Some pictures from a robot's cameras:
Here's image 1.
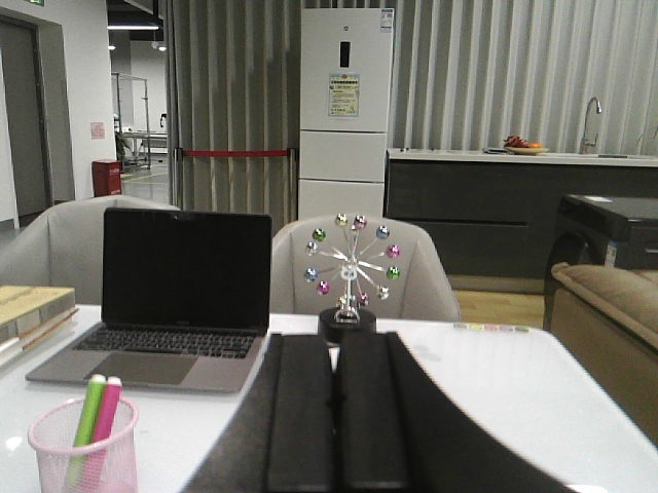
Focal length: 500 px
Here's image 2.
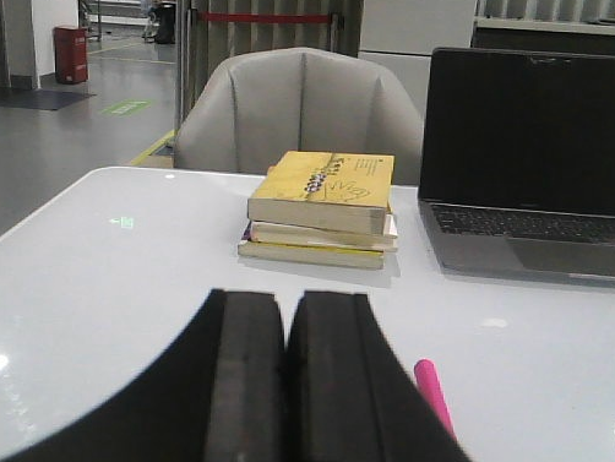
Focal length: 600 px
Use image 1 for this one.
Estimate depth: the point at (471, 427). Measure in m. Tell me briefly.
0.081 m.
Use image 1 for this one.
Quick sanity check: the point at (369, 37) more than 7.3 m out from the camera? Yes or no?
No.
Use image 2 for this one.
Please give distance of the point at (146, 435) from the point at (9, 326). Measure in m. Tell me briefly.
Roughly 0.474 m in a straight line.
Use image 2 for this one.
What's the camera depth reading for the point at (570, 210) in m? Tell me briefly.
0.818 m, roughly.
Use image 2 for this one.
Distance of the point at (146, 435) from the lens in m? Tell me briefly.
That's 0.072 m.
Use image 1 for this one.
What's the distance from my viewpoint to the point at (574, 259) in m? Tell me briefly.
I'd say 2.039 m.
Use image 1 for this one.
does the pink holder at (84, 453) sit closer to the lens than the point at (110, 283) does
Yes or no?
Yes.
